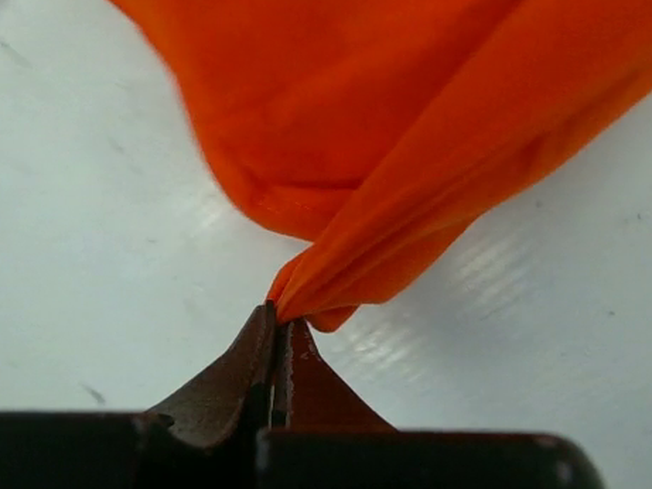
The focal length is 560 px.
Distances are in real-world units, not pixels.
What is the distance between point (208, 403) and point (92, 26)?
168 mm

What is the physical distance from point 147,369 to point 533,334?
0.510 feet

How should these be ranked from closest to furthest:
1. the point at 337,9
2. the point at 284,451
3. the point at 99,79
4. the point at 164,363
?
the point at 284,451 → the point at 337,9 → the point at 99,79 → the point at 164,363

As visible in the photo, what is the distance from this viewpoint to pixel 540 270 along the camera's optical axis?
20.1cm

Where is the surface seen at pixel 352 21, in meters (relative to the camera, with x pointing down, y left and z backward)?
(-0.070, -0.008, -0.175)

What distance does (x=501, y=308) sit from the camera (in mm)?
206

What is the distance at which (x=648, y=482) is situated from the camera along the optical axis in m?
0.22

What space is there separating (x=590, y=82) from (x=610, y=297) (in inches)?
3.22

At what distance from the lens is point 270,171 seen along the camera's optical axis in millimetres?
195

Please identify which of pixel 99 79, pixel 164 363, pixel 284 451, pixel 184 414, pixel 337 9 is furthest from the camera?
pixel 164 363

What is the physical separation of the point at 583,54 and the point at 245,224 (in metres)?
0.12

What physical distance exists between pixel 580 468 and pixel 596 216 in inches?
7.13

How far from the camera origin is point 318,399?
0.283 ft

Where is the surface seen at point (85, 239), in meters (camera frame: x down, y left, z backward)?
(-0.002, 0.097, -0.219)

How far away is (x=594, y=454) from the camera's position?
0.710ft

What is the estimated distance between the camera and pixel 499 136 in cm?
15.9

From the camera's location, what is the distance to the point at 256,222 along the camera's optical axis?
206mm

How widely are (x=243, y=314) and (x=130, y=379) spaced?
6.1 cm

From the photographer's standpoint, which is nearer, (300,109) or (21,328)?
(300,109)

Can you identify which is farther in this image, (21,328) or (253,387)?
(21,328)

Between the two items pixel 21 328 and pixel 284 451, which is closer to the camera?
pixel 284 451

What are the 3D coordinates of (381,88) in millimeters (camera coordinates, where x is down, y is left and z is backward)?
(-49, -17, -177)

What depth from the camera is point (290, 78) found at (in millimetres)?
183
